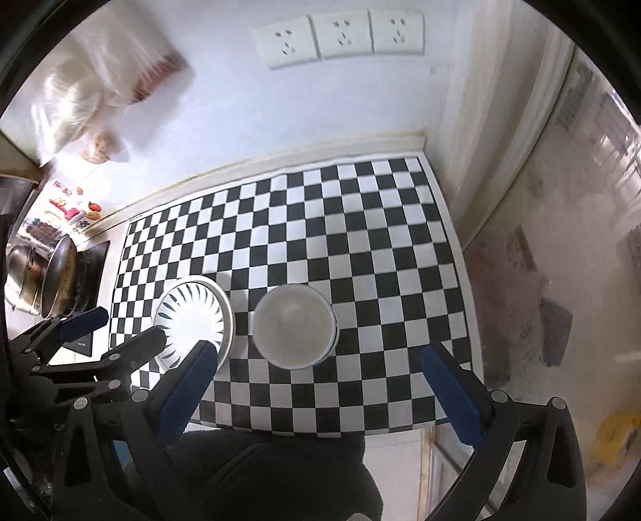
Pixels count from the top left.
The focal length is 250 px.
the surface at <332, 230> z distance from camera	39.9 cm
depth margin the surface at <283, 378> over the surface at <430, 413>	5.8 cm
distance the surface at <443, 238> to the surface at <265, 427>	40.1 cm
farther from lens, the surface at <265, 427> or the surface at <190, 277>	the surface at <190, 277>
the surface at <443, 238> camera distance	35.6 cm
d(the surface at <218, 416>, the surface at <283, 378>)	13.9 cm
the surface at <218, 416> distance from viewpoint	33.1 cm
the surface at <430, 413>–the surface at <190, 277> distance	43.7 cm
